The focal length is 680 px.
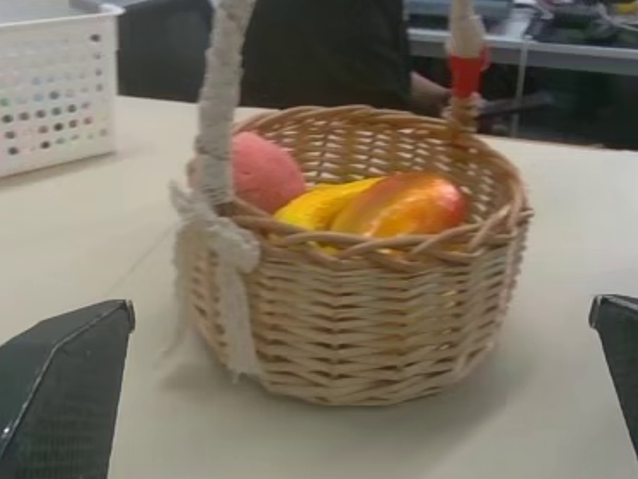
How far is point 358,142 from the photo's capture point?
1.535 ft

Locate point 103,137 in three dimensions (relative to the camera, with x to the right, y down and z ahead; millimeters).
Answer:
(-217, -103, 680)

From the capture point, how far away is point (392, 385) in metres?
0.326

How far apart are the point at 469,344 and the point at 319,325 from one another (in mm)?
82

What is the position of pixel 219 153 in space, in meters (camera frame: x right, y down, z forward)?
(-0.041, -0.036, 0.284)

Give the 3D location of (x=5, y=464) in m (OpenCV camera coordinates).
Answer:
(-0.029, 0.021, 0.060)

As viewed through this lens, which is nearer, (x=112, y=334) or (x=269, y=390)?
(x=112, y=334)

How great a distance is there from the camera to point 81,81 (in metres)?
0.643

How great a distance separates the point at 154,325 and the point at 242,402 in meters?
0.093

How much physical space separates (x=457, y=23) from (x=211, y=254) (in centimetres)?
18.1

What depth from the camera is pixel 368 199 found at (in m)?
0.363

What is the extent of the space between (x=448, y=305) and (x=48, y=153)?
0.480m

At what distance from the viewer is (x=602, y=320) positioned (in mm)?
103

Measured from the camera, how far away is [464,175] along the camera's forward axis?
42.4 cm

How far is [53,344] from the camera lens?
74mm

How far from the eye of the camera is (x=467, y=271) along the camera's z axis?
302mm

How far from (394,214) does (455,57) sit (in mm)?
102

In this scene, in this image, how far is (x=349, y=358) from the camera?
0.311m

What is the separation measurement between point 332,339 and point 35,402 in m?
0.242
